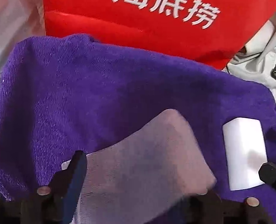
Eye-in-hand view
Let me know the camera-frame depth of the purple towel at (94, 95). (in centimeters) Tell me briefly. Roughly 16.9 cm from the viewpoint.
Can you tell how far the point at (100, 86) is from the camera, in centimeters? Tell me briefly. It's 17.3 cm away.
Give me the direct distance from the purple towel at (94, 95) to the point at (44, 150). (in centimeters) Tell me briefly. approx 6.8 cm
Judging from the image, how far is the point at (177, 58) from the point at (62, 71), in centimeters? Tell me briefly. They're about 11.6 cm apart.
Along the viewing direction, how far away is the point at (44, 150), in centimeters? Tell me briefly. The point at (44, 150) sits about 13.6 cm away.
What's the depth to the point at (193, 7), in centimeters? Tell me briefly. I'd say 13.9 cm.
